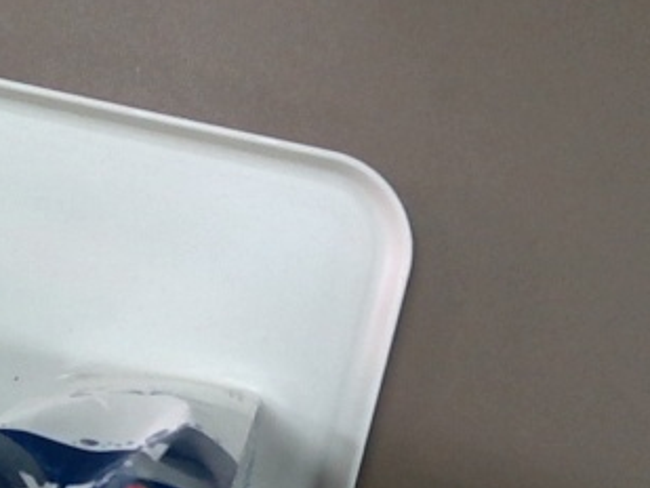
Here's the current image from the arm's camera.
Prompt: i need the depth for the point at (213, 247)
[inches] Reply in plain English.
Response: Seen from the camera, the point at (213, 247) lies at a depth of 11.5 in.

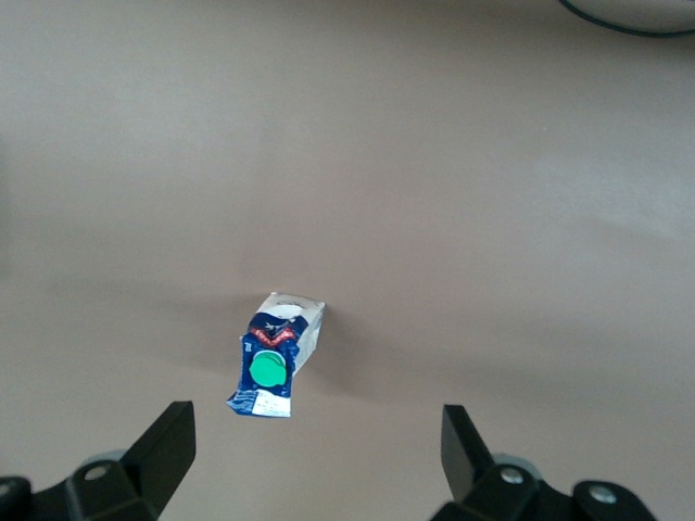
Prompt: i need the depth for the point at (496, 197)
[inches] Reply in plain English.
Response: Seen from the camera, the point at (496, 197) lies at a depth of 21.7 in.

